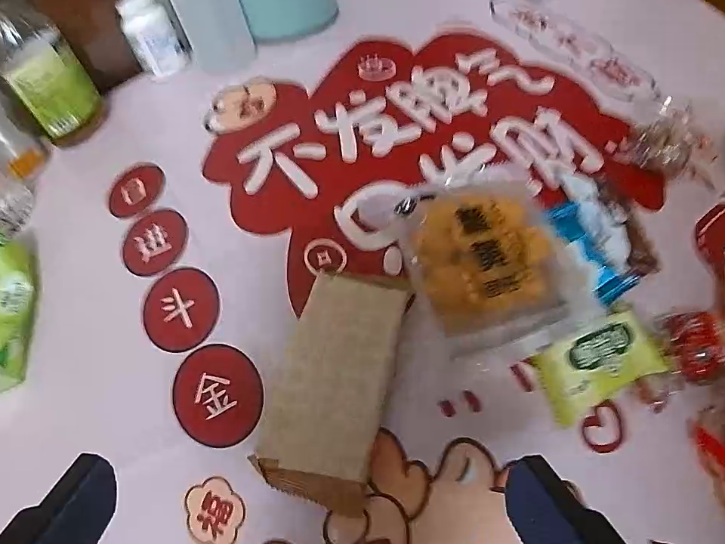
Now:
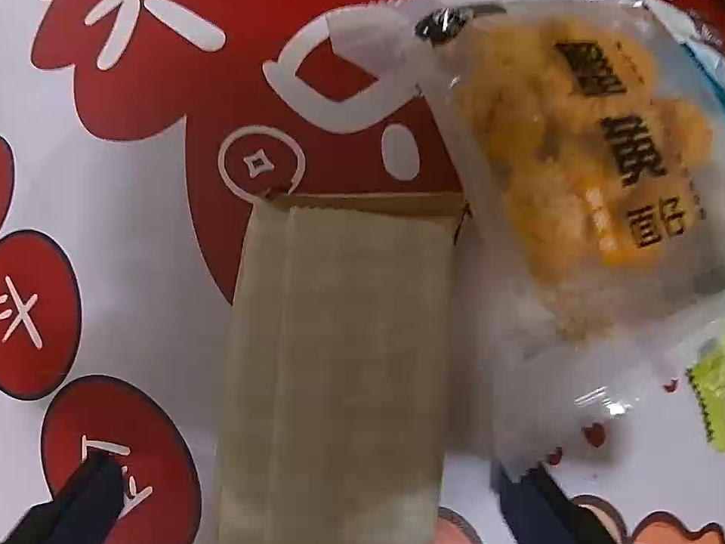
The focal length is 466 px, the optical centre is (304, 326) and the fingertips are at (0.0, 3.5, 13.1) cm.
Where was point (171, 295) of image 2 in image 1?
[269, 312]
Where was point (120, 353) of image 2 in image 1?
[236, 335]
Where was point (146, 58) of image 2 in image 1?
[273, 192]
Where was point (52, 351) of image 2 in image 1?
[196, 330]
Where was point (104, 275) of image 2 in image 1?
[235, 298]
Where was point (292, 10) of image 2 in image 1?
[354, 181]
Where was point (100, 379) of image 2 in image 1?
[222, 346]
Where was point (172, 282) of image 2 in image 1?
[271, 306]
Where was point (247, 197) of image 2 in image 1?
[315, 272]
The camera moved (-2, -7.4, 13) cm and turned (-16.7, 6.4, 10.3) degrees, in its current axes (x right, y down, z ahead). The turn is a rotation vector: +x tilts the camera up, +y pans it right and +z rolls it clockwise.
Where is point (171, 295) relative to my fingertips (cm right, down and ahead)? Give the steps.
In image 1: (269, 312)
Lens distortion: small
Without the rotation = (269, 312) rotated by (16.7, -6.4, -10.3) degrees = (198, 182)
Parallax in y = 182 − 295 = -113 px
Pixels from centre = 182 − 326 = -144 px
Depth = (focal length × move down − pixels from centre × move ahead) / parallax = (466 × (-7.4) − (-144) × 13) / (-113) = (-3448.4 − (-1872)) / (-113) = -1576.4 / (-113) = 14.0 cm
Right of the camera = (x − centre x) × depth / focal length = (171 − 304) × 14.0 / 466 = -4.0 cm
Down from the camera = (y − centre y) × depth / focal length = (295 − 326) × 14.0 / 466 = -0.9 cm
Offset = (right, down, depth) − fingertips = (-4.0, -0.9, 14.0) − (0.0, 3.5, 13.1) = (-4.0, -4.4, 0.9) cm
Would closing now pinch that exact spot? no
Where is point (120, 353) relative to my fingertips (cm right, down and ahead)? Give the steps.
In image 1: (236, 335)
Lens distortion: small
Without the rotation = (236, 335) rotated by (16.7, -6.4, -10.3) degrees = (169, 213)
Parallax in y = 213 − 353 = -140 px
Pixels from centre = 213 − 326 = -113 px
Depth = (focal length × move down − pixels from centre × move ahead) / parallax = (466 × (-7.4) − (-113) × 13) / (-140) = (-3448.4 − (-1469)) / (-140) = -1979.4 / (-140) = 14.1 cm
Right of the camera ≈ -5.9 cm
Down from the camera ≈ 0.9 cm
Offset = (right, down, depth) − fingertips = (-5.9, 0.9, 14.1) − (0.0, 3.5, 13.1) = (-5.9, -2.6, 1.0) cm
Would closing now pinch that exact spot? no
